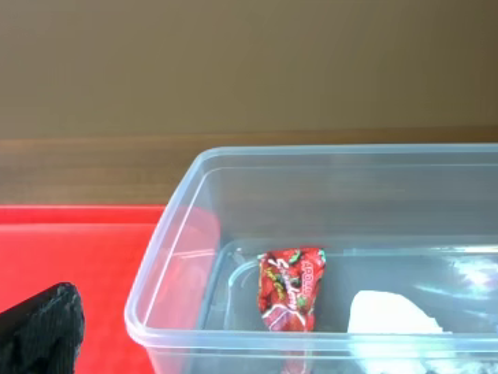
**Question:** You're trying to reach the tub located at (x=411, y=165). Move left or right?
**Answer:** right

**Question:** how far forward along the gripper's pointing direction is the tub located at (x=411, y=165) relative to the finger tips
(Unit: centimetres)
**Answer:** around 23.2 cm

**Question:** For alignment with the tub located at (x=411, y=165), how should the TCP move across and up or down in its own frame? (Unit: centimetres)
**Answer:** right by 8.7 cm, then down by 8.6 cm

